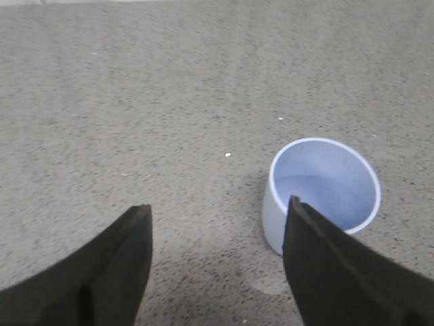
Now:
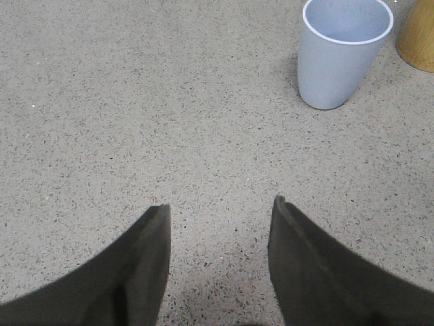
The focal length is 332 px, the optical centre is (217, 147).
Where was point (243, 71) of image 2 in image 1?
hidden
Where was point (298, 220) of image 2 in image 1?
on the gripper
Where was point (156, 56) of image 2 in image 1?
[240, 106]
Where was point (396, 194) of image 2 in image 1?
out of view
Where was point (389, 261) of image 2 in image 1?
out of view
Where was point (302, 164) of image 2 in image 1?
hidden
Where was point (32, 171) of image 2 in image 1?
[96, 207]
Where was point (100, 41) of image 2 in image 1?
[185, 75]
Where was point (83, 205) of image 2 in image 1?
hidden
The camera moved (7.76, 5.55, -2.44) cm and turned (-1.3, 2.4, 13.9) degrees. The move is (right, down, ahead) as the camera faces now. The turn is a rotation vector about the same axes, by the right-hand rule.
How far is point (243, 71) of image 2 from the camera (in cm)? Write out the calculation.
Match in image 1: hidden, so can't triangulate
Depth by eye ≈ 41.5 cm
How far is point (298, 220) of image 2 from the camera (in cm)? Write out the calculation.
Match in image 1: it moves with the camera, so can't triangulate
Depth by eye ≈ 10.1 cm
